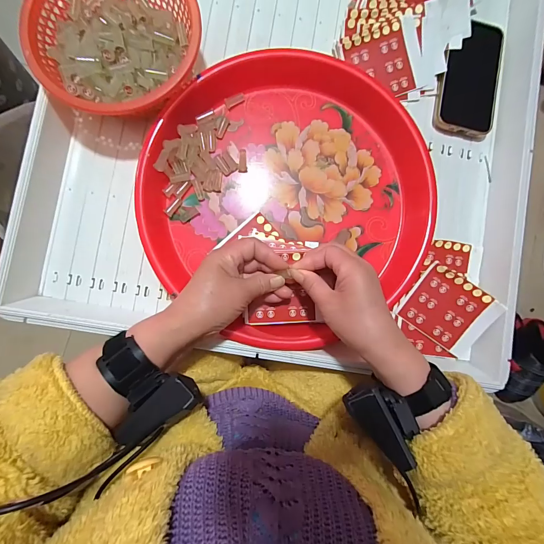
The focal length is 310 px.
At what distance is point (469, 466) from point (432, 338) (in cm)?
16.5

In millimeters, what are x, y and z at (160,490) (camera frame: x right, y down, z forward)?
(-65, 127, 181)

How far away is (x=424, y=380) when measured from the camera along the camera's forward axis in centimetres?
26.4

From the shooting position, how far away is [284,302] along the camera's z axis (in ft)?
1.18

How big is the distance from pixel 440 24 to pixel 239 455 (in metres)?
0.53

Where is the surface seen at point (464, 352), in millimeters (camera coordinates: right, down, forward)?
(242, 101, 391)

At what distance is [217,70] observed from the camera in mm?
351

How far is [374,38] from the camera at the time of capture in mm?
385

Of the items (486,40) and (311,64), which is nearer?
(311,64)

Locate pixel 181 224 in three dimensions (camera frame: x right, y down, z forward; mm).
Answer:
(-108, -57, 370)

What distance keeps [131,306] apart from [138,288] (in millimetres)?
24

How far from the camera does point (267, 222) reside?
378mm

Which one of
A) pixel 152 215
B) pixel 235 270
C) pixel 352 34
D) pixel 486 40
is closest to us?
pixel 235 270

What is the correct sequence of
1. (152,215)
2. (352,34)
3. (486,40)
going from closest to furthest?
1. (152,215)
2. (352,34)
3. (486,40)

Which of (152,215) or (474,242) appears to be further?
(474,242)

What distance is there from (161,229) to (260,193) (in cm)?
12.3

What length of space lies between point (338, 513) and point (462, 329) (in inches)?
10.61

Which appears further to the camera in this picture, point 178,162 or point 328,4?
point 328,4

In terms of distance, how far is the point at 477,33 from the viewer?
0.43 metres

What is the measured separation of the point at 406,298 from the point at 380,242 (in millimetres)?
76

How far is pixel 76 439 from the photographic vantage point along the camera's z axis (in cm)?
23.9

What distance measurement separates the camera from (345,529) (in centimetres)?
19.4

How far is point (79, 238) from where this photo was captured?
375mm
